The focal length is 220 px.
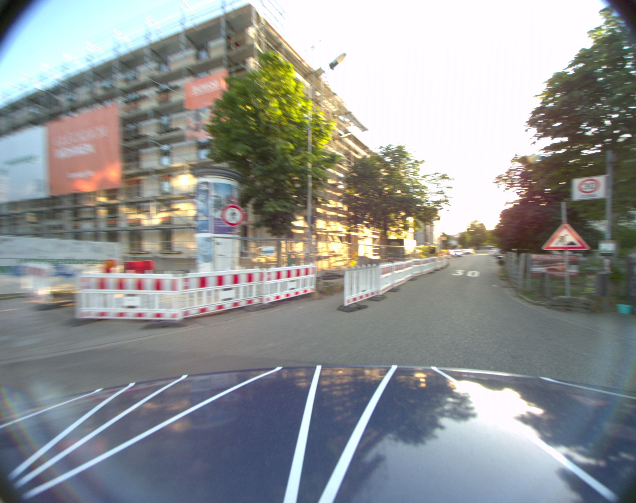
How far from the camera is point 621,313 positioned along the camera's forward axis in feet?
18.9

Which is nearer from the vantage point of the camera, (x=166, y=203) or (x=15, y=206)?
(x=166, y=203)

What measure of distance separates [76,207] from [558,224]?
32182mm

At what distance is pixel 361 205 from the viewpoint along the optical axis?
17.8 metres

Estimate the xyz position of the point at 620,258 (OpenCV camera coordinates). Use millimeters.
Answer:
(8861, 122, 6576)

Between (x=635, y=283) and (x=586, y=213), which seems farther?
(x=586, y=213)

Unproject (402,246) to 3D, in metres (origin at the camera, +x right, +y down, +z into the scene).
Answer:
(7.23, -0.64, 19.41)

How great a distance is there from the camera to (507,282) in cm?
1266

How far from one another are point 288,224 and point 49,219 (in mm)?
27610

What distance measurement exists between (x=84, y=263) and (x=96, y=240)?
12.6m

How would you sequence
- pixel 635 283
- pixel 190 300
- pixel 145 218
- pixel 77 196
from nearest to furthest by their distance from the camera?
pixel 190 300, pixel 635 283, pixel 145 218, pixel 77 196

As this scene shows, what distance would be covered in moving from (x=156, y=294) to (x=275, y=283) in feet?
9.28

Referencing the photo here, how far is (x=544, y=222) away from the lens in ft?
37.6

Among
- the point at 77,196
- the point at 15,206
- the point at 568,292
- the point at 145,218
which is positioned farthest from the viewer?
the point at 15,206

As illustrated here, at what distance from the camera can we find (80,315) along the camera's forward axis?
5634mm

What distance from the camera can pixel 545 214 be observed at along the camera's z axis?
10.8 meters

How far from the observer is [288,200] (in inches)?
351

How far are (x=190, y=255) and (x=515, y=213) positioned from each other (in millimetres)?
20296

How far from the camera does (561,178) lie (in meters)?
8.19

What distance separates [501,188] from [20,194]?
3930 cm

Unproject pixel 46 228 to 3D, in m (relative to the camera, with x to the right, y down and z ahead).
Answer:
(-26.15, -2.45, 21.43)

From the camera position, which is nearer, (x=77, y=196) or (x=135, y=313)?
(x=135, y=313)

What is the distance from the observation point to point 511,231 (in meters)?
13.9
